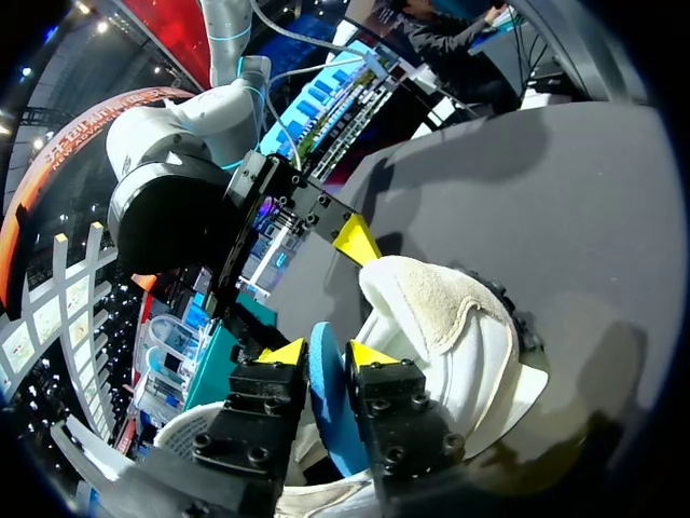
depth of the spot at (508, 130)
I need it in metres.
0.197 m
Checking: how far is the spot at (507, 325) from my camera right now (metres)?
0.071 m
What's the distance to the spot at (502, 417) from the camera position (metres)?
0.077 m
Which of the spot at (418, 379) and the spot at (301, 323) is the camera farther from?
the spot at (301, 323)
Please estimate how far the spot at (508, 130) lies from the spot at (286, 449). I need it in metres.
0.355 m
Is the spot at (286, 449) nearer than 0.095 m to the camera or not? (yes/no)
yes
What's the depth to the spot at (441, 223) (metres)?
0.248 m
